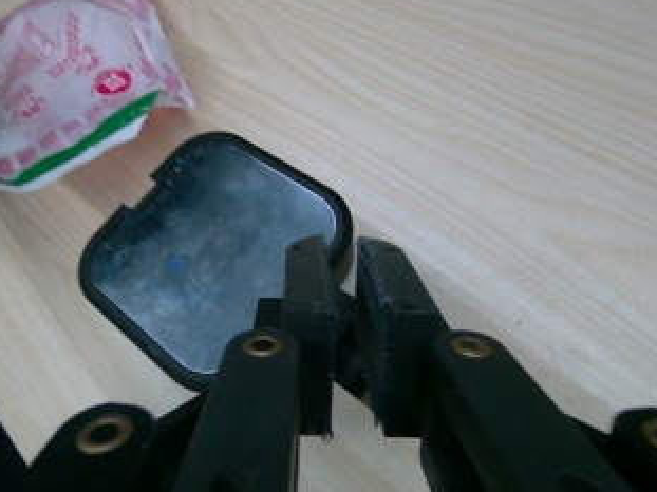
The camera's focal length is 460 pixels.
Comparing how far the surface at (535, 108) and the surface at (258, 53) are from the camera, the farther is the surface at (258, 53).
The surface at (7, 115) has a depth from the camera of 245 mm.
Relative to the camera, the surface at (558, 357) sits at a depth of 200 mm.
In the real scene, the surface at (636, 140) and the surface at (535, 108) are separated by 51 mm, point to point.
